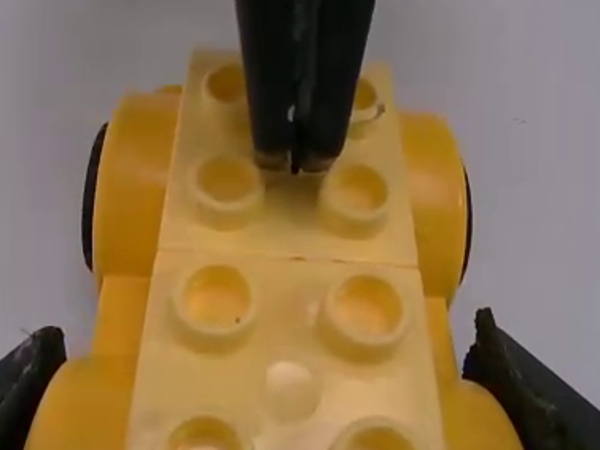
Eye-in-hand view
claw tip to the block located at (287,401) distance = 3.4 centimeters
